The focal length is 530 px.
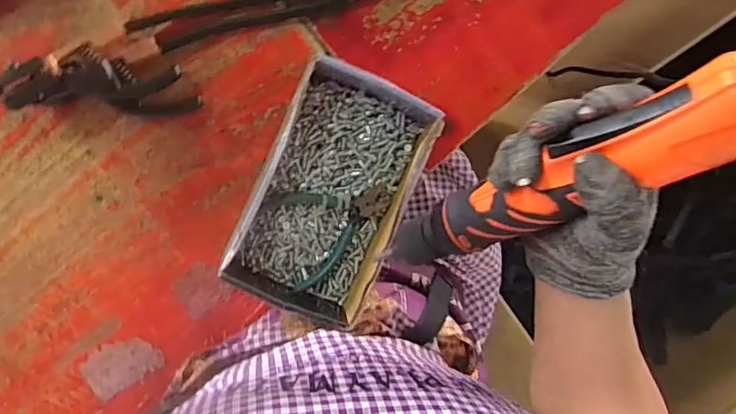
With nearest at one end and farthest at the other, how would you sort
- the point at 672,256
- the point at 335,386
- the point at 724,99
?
the point at 724,99 → the point at 335,386 → the point at 672,256

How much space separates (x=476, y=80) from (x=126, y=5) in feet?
1.034

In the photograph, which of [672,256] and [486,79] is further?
[672,256]

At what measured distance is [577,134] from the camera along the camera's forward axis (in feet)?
0.884

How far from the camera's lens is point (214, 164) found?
45.7 cm

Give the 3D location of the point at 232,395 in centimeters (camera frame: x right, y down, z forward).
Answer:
(-8.4, 11.7, 32.4)

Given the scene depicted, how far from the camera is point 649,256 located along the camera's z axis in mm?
1001

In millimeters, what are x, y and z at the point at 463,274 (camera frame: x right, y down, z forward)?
(109, 78, 619)

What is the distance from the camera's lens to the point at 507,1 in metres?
0.490

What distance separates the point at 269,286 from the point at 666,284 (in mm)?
828

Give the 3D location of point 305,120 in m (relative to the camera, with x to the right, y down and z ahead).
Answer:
(-0.055, -0.075, 0.451)

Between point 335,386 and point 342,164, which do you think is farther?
point 342,164

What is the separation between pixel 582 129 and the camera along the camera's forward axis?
27.0cm

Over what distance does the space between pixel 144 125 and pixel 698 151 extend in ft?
1.284

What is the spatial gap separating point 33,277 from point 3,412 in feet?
0.397

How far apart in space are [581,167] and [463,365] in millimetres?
315

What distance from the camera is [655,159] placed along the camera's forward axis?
0.832 feet

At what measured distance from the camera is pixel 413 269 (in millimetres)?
566

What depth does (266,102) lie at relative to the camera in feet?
1.498

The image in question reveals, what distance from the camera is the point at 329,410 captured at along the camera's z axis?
30.7 centimetres

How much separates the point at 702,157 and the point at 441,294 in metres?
0.334

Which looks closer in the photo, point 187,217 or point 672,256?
point 187,217

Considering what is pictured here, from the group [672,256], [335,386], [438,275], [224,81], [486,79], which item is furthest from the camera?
[672,256]
